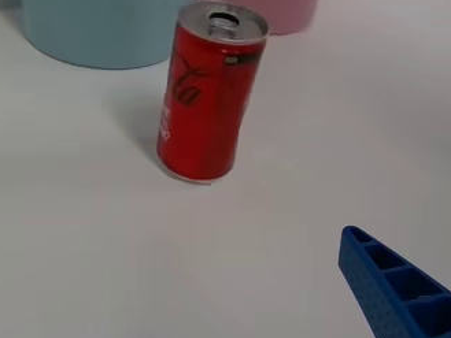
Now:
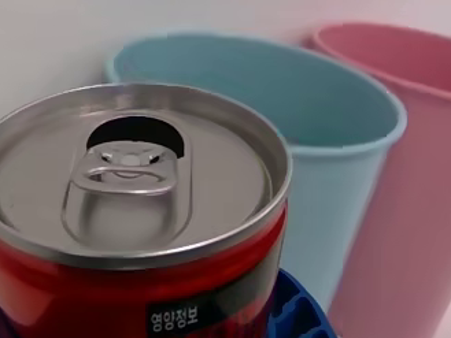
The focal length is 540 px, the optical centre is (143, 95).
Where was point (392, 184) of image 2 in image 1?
out of view
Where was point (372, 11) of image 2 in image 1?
out of view
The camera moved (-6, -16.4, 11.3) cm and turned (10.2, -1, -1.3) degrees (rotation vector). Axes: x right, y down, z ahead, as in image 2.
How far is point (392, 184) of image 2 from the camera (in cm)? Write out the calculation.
Match in image 1: out of view, so can't triangulate
Depth ≈ 35.3 cm
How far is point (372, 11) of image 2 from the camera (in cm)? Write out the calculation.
Match in image 1: out of view, so can't triangulate
Depth ≈ 46.7 cm
